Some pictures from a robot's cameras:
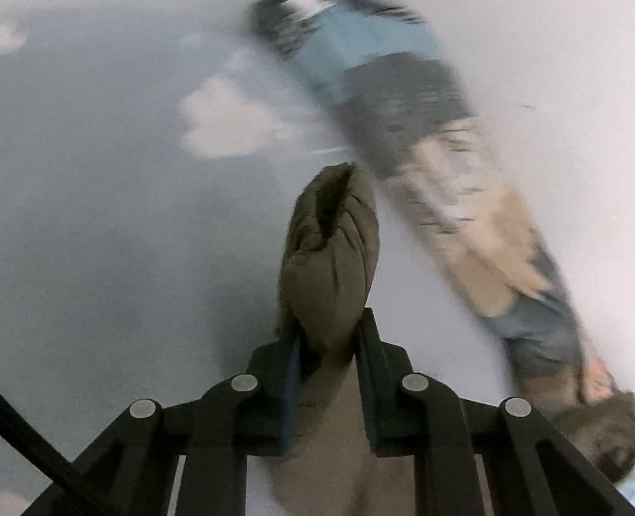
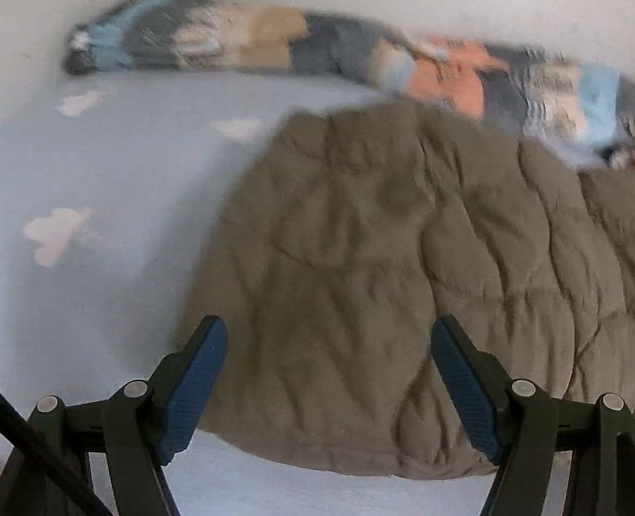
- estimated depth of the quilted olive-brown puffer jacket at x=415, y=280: 186 millimeters
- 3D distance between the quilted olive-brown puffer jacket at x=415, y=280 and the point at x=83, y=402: 248 millimeters
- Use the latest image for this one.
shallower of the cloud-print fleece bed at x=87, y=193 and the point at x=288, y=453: The point at x=288, y=453
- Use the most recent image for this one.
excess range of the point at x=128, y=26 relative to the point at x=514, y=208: 368 millimeters
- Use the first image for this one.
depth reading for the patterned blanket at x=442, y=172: 460 millimeters
